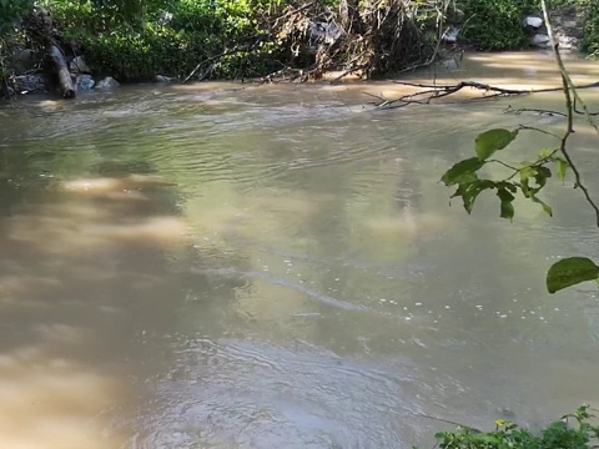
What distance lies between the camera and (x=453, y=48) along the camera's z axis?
46.2 ft

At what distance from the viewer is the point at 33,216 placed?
5625 millimetres

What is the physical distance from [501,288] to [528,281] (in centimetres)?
19

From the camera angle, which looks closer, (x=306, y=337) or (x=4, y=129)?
(x=306, y=337)

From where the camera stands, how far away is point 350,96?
33.8 ft

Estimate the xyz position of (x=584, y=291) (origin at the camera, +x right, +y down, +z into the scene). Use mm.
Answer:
(1487, 349, 4167)

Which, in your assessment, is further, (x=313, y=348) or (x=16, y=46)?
(x=16, y=46)

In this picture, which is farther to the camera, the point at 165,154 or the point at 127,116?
the point at 127,116

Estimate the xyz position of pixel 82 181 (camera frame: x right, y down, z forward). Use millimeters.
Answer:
(-1809, -360, 6516)

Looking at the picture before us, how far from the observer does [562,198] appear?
5618 mm

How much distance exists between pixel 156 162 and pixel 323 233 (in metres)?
2.56

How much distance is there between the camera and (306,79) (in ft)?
38.1

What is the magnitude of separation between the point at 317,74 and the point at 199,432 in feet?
30.3

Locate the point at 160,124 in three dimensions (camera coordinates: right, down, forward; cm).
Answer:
(-158, -114, 889)

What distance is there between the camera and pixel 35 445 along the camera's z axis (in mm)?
2950

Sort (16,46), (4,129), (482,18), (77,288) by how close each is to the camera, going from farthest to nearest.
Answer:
1. (482,18)
2. (16,46)
3. (4,129)
4. (77,288)

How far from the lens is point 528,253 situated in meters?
4.70

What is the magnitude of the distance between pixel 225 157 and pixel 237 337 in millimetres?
3648

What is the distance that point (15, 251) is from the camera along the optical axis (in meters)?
4.95

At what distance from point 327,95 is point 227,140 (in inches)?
112

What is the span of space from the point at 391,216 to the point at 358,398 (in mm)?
2366

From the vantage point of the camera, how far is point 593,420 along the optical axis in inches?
120

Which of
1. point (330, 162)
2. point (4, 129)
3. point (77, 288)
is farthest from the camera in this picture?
point (4, 129)
